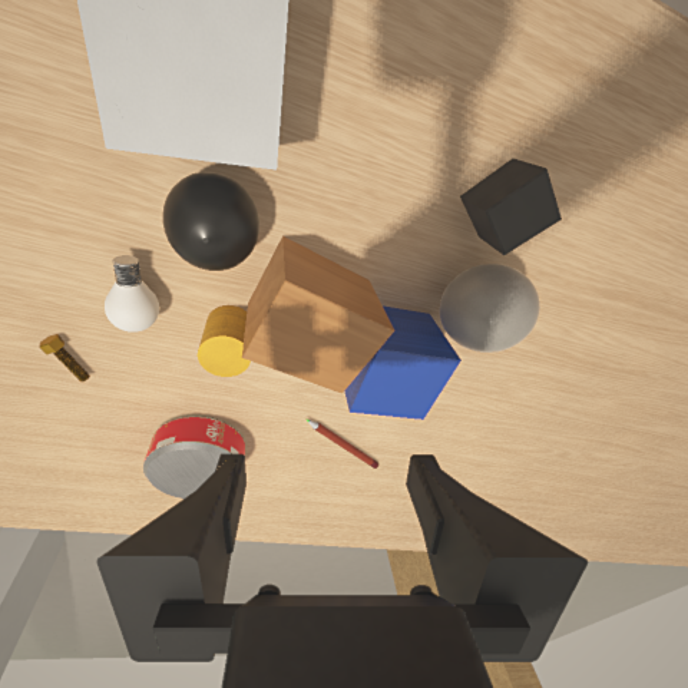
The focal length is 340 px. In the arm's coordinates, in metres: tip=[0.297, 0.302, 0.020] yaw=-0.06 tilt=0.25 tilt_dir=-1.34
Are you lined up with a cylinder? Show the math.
Cylinder: pixel (224, 341)
Where the gripper would land: (311, 357)
Offset right in the picture ≈ -0.051 m
Offset up in the picture ≈ -0.005 m (as if seen from straight overhead; perspective puts the point's pixel above the landing spot)
Picture right, in the arm's axes = (cos(yaw), sin(yaw)) = (cos(-0.06), sin(-0.06)) = (0.998, -0.060)
Picture up, in the arm's axes = (-sin(yaw), cos(yaw)) = (0.060, 0.998)
Move = offset right * picture right + offset up * picture up = -0.051 * (0.998, -0.060) + (-0.005) * (0.060, 0.998) = (-0.051, -0.002) m
Target = tip + move = (0.297, 0.302) + (-0.051, -0.002) = (0.246, 0.300) m
Length of the move = sqrt((-0.051)^2 + (-0.002)^2) = 0.051 m
Lined up (within 0.02 m)? 0.051 >= 0.02, so no
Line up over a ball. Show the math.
Ball: pixel (211, 221)
Where the gripper would land: (311, 357)
Offset right in the picture ≈ -0.046 m
Offset up in the picture ≈ 0.071 m
Picture right, in the arm's axes = (cos(yaw), sin(yaw)) = (cos(-0.06), sin(-0.06)) = (0.998, -0.060)
Picture up, in the arm's axes = (-sin(yaw), cos(yaw)) = (0.060, 0.998)
Move = offset right * picture right + offset up * picture up = -0.046 * (0.998, -0.060) + 0.071 * (0.060, 0.998) = (-0.042, 0.074) m
Target = tip + move = (0.297, 0.302) + (-0.042, 0.074) = (0.255, 0.376) m
Length of the move = sqrt((-0.042)^2 + 0.074^2) = 0.085 m
Lined up before the move (within 0.02 m)? 0.085 >= 0.02, so no
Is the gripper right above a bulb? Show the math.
Bulb: pixel (131, 297)
Where the gripper would land: (311, 357)
Offset right in the picture ≈ -0.103 m
Offset up in the picture ≈ 0.021 m
Picture right, in the arm's axes = (cos(yaw), sin(yaw)) = (cos(-0.06), sin(-0.06)) = (0.998, -0.060)
Picture up, in the arm's axes = (-sin(yaw), cos(yaw)) = (0.060, 0.998)
Move = offset right * picture right + offset up * picture up = -0.103 * (0.998, -0.060) + 0.021 * (0.060, 0.998) = (-0.102, 0.027) m
Target = tip + move = (0.297, 0.302) + (-0.102, 0.027) = (0.195, 0.329) m
Length of the move = sqrt((-0.102)^2 + 0.027^2) = 0.106 m
Lined up (within 0.02 m)? 0.106 >= 0.02, so no
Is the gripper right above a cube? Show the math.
Cube: pixel (512, 205)
Where the gripper would land: (311, 357)
Offset right in the picture ≈ 0.107 m
Offset up in the picture ≈ 0.073 m
Picture right, in the arm's axes = (cos(yaw), sin(yaw)) = (cos(-0.06), sin(-0.06)) = (0.998, -0.060)
Picture up, in the arm's axes = (-sin(yaw), cos(yaw)) = (0.060, 0.998)
Move = offset right * picture right + offset up * picture up = 0.107 * (0.998, -0.060) + 0.073 * (0.060, 0.998) = (0.111, 0.066) m
Target = tip + move = (0.297, 0.302) + (0.111, 0.066) = (0.408, 0.368) m
Length of the move = sqrt(0.111^2 + 0.066^2) = 0.129 m
Lined up (within 0.02 m)? 0.129 >= 0.02, so no
